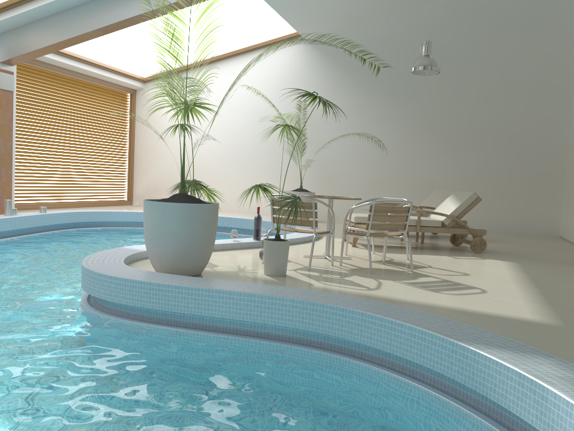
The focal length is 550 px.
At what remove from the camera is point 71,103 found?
12459 mm

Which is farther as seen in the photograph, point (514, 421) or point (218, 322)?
point (218, 322)

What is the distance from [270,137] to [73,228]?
202 inches

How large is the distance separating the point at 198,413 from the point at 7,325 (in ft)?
6.72

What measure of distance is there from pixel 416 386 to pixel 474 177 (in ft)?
31.5

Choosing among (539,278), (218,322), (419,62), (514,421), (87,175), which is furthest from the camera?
(87,175)

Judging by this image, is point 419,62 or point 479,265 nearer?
point 479,265

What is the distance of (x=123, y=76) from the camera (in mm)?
13452

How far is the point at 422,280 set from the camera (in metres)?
5.29

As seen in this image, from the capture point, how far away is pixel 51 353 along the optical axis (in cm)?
338

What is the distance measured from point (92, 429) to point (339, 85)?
11.3 metres

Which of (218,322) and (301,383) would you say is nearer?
(301,383)

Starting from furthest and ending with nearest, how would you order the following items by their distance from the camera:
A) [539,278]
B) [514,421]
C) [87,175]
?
[87,175], [539,278], [514,421]

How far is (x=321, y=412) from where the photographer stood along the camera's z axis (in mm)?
2735

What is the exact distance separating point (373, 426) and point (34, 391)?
171 centimetres

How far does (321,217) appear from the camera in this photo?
1305 centimetres

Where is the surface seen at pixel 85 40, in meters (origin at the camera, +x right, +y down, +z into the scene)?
(-3.37, -2.93, 9.28)

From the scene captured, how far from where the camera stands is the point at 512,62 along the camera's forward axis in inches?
459

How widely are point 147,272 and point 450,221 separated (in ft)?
15.8

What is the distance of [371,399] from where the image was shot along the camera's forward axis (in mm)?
2941

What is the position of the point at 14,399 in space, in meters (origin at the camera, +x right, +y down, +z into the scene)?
(-1.34, 0.90, 2.68)

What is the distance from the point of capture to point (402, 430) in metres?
2.58

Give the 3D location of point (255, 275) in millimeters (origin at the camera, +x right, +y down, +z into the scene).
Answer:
(-292, 547, 5060)
